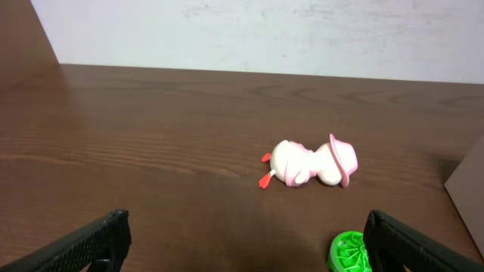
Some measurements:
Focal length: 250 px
**Question:** If you had to nudge the pink duck toy seen at (298, 163) out of the gripper's reach, which direction, left or right, in the camera frame would you nudge it?
**Answer:** Right

**Question:** To reach the green round toy seen at (349, 255) from the image centre, should the gripper move towards or away from the image's right edge?
**Answer:** Towards

**Question:** A crop window starts centred on the image; to move it farther from the green round toy seen at (349, 255), should it slide left or right?
**Answer:** Left

